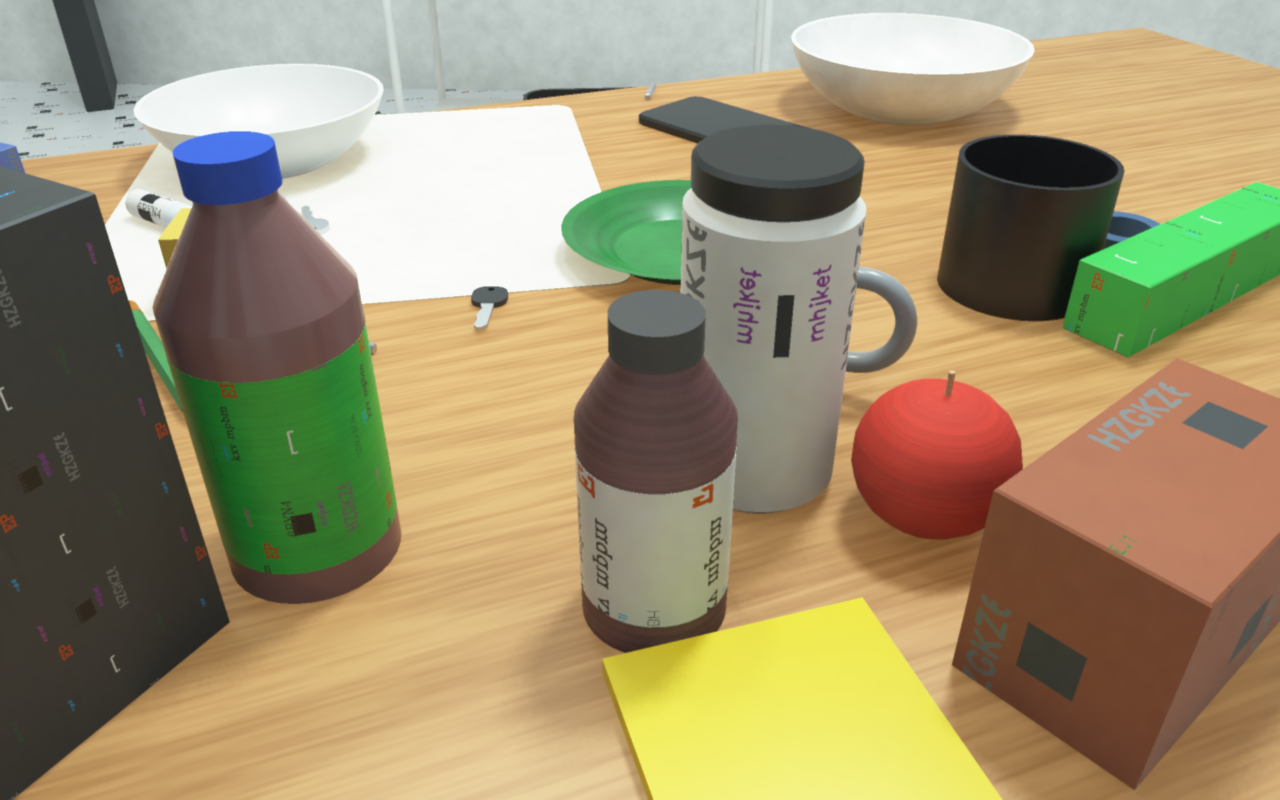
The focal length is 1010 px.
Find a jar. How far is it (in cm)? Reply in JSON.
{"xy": [776, 296], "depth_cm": 35.7}
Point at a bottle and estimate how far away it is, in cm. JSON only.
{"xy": [654, 478], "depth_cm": 31.1}
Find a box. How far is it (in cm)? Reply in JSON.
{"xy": [1132, 568], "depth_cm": 28.0}
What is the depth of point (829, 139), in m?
0.37
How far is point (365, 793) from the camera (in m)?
0.31
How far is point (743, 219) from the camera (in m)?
0.35
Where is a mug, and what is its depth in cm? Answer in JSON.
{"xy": [1024, 226], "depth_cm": 52.7}
